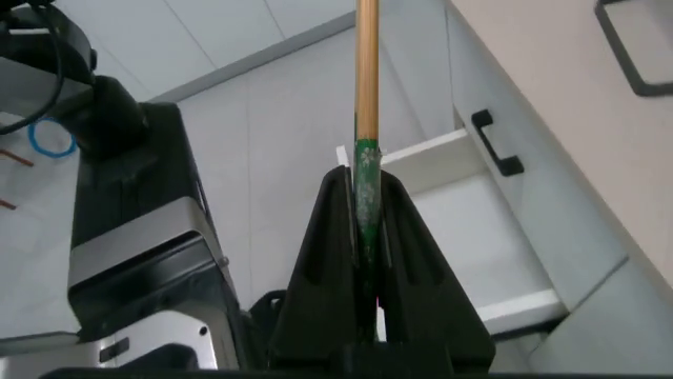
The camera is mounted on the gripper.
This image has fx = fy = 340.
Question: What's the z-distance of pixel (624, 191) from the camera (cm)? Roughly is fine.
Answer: Looks like 23 centimetres.

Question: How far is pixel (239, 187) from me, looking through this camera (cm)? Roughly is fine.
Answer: Pixel (239, 187) sits about 156 centimetres away.

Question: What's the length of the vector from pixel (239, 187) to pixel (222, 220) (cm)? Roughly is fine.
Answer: About 16 centimetres apart.

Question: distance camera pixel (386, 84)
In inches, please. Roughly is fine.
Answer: Looks like 59 inches.

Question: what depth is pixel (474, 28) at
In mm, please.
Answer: Estimated at 362 millimetres.

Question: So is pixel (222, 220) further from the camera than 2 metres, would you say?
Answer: no

